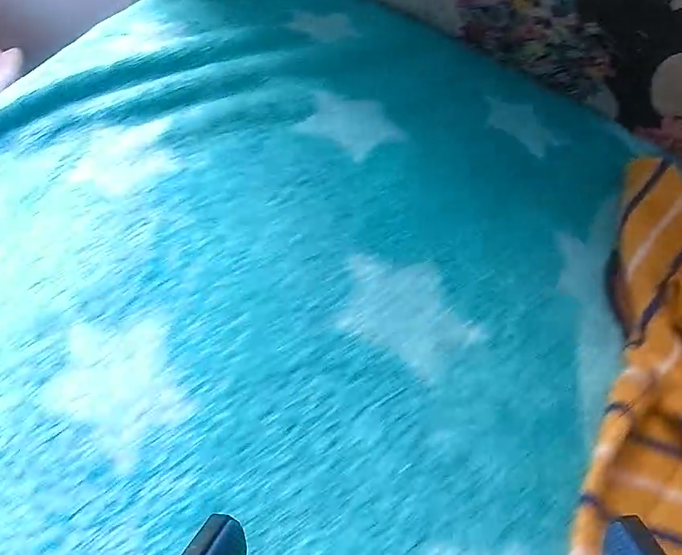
### Distance of the point at (233, 106) from the lens?
[A] 82 millimetres
[B] 140 millimetres
[C] 241 millimetres
[D] 47 millimetres
[C]

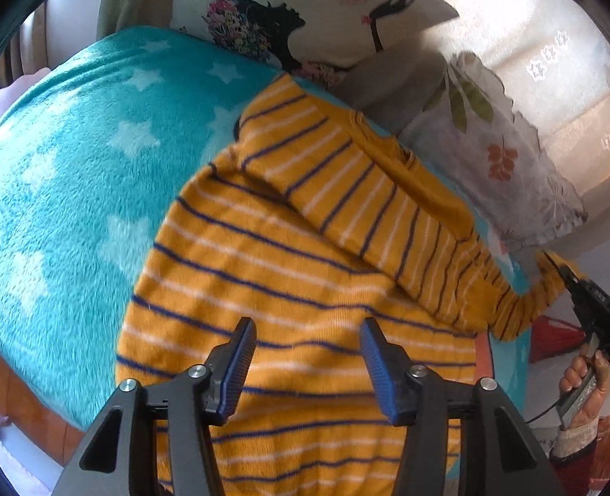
### Distance of the point at (302, 363) from the lens?
[A] 223 millimetres
[B] 323 millimetres
[C] 106 millimetres
[D] 154 millimetres
[D]

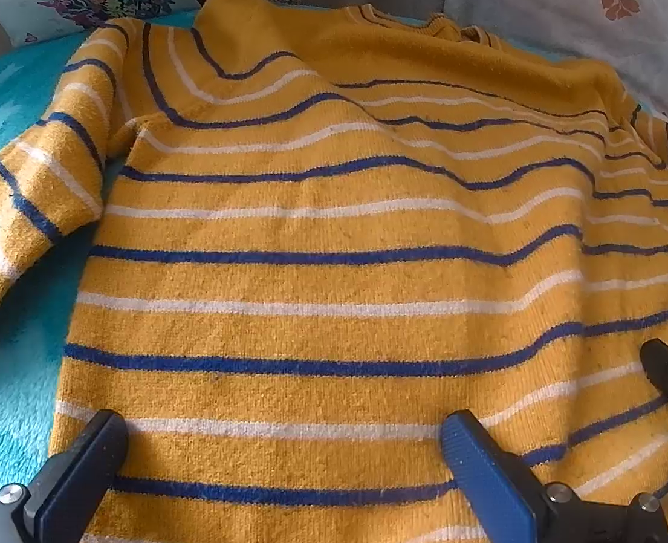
### Distance of the point at (486, 162) from the lens?
[A] 306 millimetres
[B] 165 millimetres
[C] 89 millimetres
[B]

